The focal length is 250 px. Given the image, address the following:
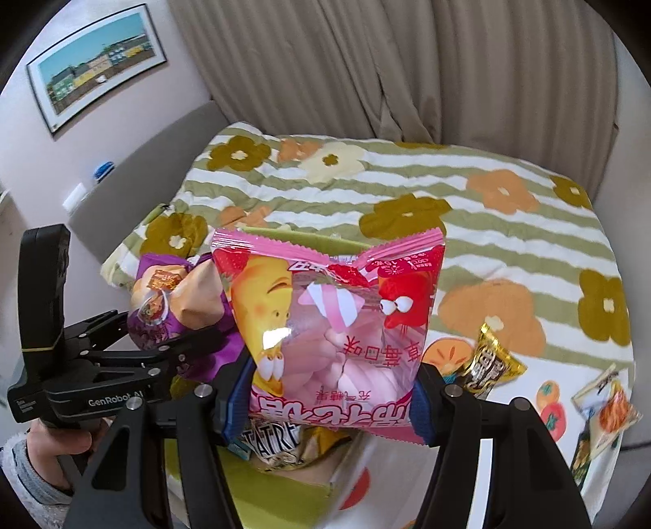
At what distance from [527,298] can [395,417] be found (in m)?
0.620

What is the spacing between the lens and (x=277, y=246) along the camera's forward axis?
101mm

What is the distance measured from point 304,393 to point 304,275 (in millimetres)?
43

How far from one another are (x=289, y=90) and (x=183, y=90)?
2.063 feet

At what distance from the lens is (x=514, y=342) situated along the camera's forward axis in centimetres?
42.9

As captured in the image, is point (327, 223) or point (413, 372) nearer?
point (413, 372)

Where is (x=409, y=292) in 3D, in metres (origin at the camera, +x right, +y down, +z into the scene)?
(0.030, 0.006, 0.085)

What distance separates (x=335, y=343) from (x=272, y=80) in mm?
1467

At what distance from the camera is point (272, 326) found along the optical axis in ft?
0.267

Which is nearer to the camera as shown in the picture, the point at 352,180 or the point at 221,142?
the point at 352,180

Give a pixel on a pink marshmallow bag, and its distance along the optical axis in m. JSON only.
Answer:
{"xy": [334, 333], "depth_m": 0.081}

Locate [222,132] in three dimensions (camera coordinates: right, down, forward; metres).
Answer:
(-0.554, -0.780, 1.095)

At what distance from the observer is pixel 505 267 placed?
536 mm

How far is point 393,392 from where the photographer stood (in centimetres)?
8.0

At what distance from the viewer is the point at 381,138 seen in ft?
3.546

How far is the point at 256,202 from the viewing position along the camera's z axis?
3.070ft

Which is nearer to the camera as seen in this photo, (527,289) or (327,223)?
(527,289)

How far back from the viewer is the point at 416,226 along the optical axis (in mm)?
680
